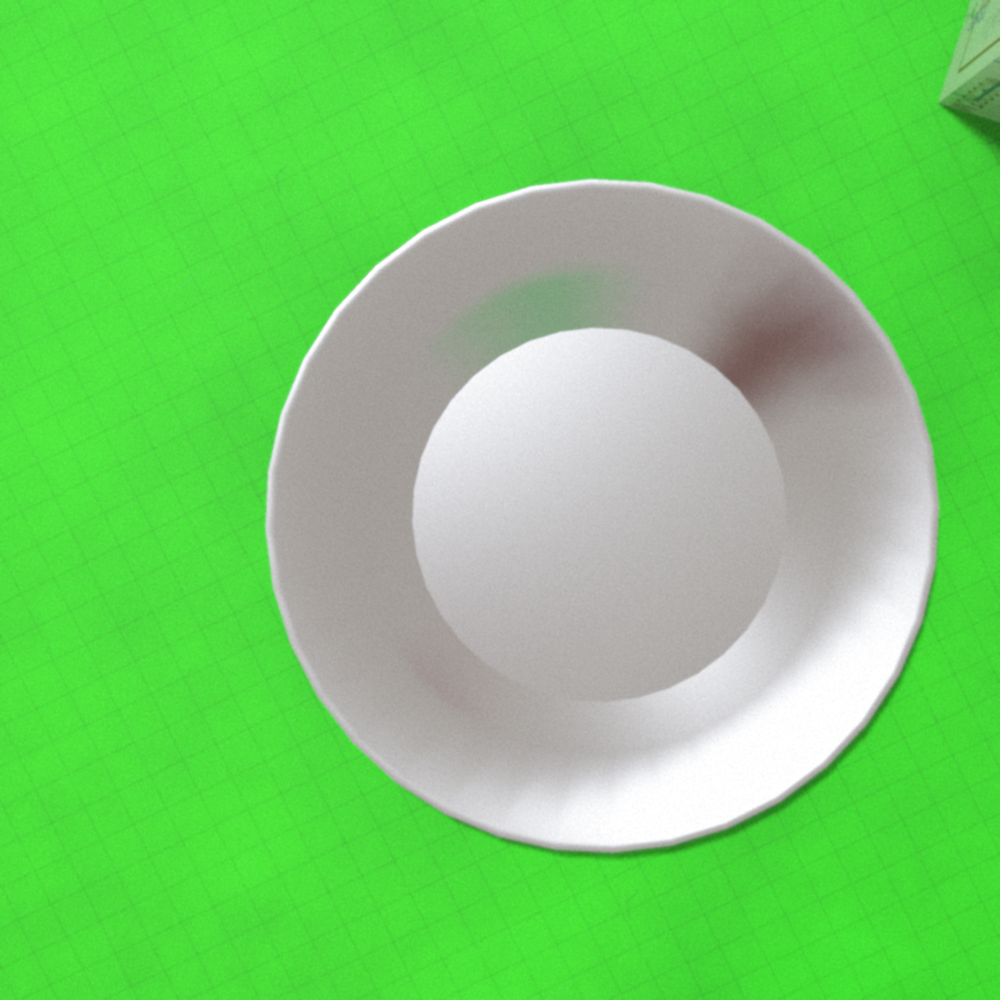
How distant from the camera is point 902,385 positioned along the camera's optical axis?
63.3cm

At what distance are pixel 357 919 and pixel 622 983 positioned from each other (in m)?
0.089

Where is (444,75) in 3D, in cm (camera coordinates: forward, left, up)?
(65.2, 1.8, 13.7)

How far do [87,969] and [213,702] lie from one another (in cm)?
9.7

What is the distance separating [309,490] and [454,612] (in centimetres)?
6.2

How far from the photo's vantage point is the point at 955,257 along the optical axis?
0.654 metres

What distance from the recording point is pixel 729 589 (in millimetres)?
653

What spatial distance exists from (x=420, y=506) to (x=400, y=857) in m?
0.115

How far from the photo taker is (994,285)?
0.654 metres

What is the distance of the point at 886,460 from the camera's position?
63.8 cm

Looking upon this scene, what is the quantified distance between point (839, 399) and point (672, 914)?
0.579 feet

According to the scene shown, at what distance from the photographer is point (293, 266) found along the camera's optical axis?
2.146 ft

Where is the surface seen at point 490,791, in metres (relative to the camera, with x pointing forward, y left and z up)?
(0.641, 0.003, -0.093)

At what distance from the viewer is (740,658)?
0.652 m

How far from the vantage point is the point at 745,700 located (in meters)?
0.648

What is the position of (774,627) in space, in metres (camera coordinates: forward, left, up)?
(0.651, -0.089, -0.041)

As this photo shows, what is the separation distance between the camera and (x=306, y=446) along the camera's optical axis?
637 mm

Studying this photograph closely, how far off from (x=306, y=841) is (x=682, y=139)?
0.851 ft
